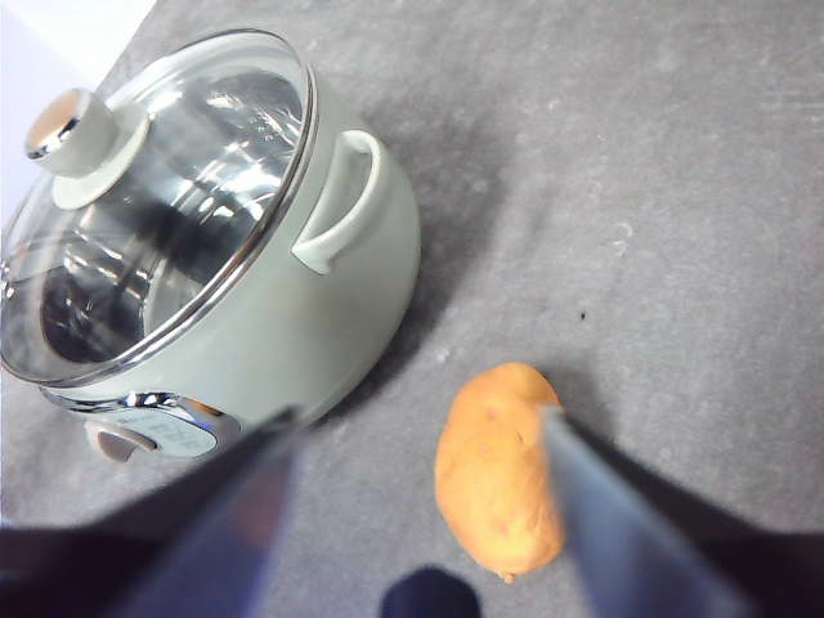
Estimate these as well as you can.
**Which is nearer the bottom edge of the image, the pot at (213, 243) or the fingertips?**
the fingertips

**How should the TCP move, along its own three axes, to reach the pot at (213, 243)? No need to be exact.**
left by 16 cm; down by 4 cm; forward by 31 cm

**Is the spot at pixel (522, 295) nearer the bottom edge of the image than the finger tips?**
no

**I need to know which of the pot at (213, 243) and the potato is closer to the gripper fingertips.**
the potato

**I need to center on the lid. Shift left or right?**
left

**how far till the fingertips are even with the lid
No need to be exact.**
31 cm

